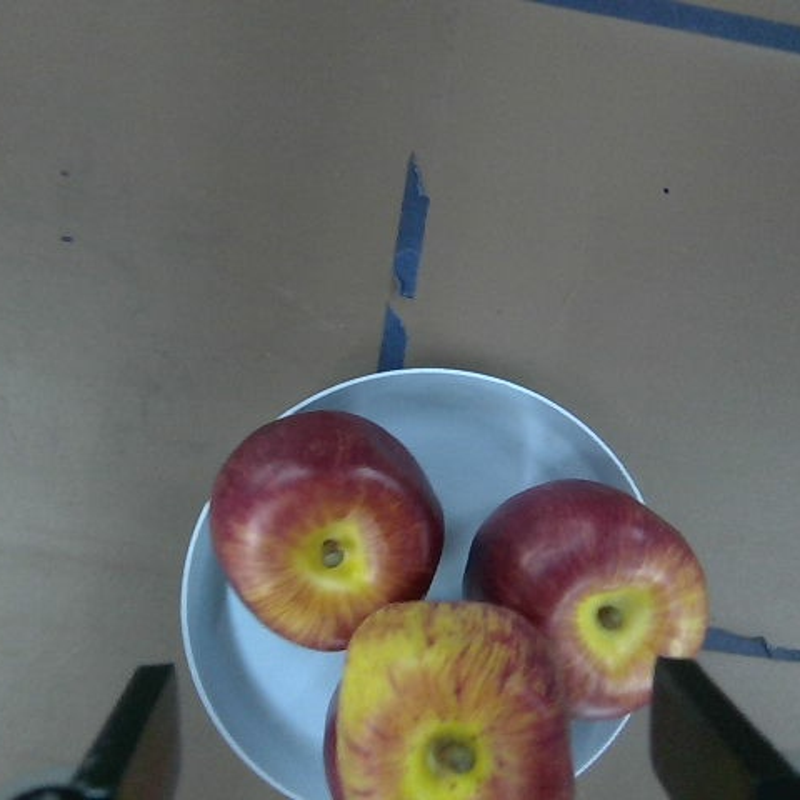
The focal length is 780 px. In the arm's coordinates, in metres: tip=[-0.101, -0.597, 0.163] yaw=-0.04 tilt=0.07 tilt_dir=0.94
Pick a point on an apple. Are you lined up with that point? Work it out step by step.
Apple: pixel (325, 512)
Where the gripper would land: (394, 616)
Offset right in the image: about -0.017 m
Offset up in the image: about 0.020 m
Image right, in the arm's axes = (cos(yaw), sin(yaw)) = (cos(-0.04), sin(-0.04)) = (0.999, -0.040)
Image up, in the arm's axes = (-sin(yaw), cos(yaw)) = (0.040, 0.999)
Move = offset right * image right + offset up * image up = -0.017 * (0.999, -0.040) + 0.020 * (0.040, 0.999) = (-0.016, 0.021) m
Target = tip + move = (-0.101, -0.597) + (-0.016, 0.021) = (-0.117, -0.576) m
Length of the move = sqrt((-0.016)^2 + 0.021^2) = 0.026 m
Lined up (within 0.02 m)? 0.026 >= 0.02, so no
